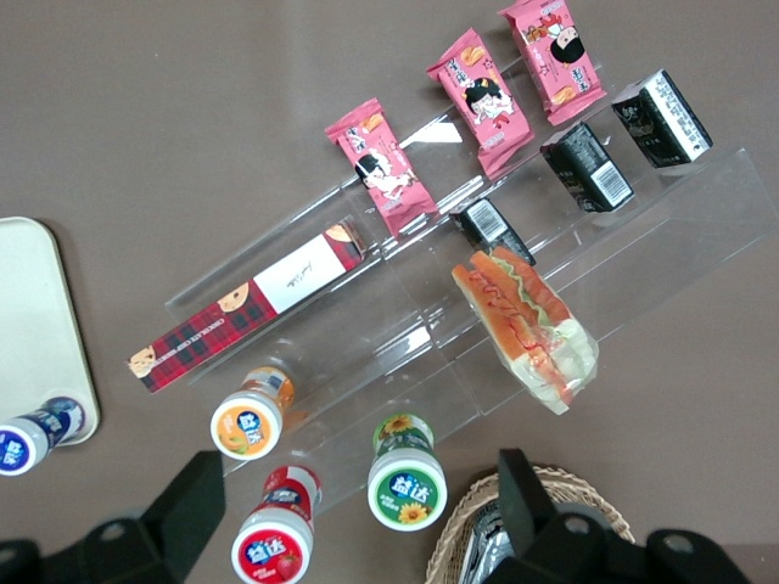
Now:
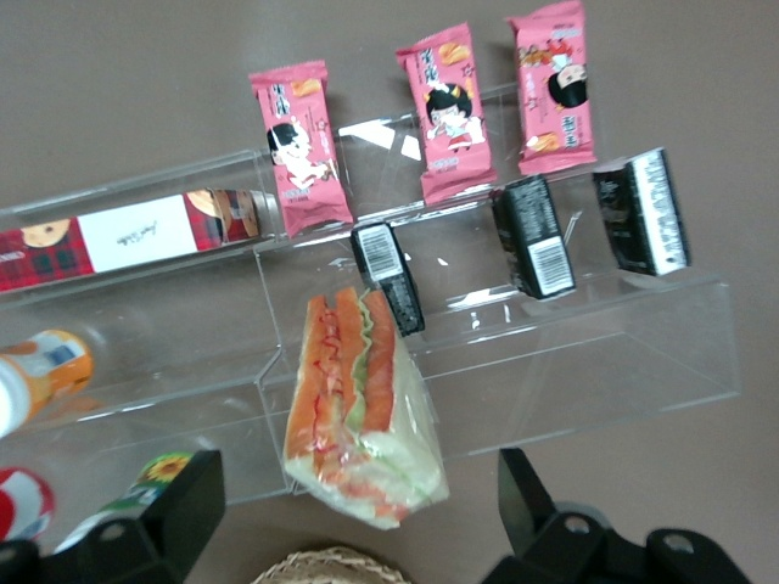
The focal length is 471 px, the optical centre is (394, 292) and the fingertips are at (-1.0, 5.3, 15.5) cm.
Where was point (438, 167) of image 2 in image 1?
[490, 144]
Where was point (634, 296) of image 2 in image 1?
[679, 183]
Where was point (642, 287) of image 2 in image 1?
[681, 175]
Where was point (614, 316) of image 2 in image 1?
[669, 203]
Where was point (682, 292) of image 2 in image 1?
[713, 167]
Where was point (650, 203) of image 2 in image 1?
[668, 112]
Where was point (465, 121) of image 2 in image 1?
[498, 102]
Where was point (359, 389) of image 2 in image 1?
[535, 305]
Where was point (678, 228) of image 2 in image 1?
[694, 121]
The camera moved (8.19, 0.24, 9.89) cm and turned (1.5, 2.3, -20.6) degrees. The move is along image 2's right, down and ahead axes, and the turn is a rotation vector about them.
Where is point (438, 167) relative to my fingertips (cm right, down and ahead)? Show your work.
In image 1: (490, 144)
Lens distortion: small
With the camera's turn undone = (490, 144) rotated by (-1.5, -2.3, 20.6) degrees = (513, 198)
Parallax in x = 513 - 438 = 75 px
Pixels from centre = 513 - 394 = 119 px
Depth = (focal length * move right - pixels from centre * move ahead) / parallax = (471 * 8.19 - 119 * 9.89) / 75 = (3857.49 - 1176.91) / 75 = 2680.58 / 75 = 35.7 cm
Right of the camera = (x - centre x) * depth / focal length = (438 - 394) * 35.7 / 471 = 3.3 cm
Down from the camera = (y - centre y) * depth / focal length = (167 - 292) * 35.7 / 471 = -9.5 cm
From the fingertips = (right, down, depth) - fingertips = (3.3, -9.5, 35.7) - (-1.0, 5.3, 15.5) = (4.3, -14.8, 20.2) cm
Between the fingers? no
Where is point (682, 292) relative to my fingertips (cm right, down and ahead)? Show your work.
In image 1: (713, 167)
Lens distortion: small, but the point shifts too little to triangulate reliably
Depth by eye ~ 28.2 cm
Right of the camera ~ 17.4 cm
Down from the camera ~ 0.0 cm
From the fingertips = (right, down, depth) - fingertips = (17.4, 0.0, 28.2) - (-1.0, 5.3, 15.5) = (18.4, -5.3, 12.7) cm
Between the fingers? no
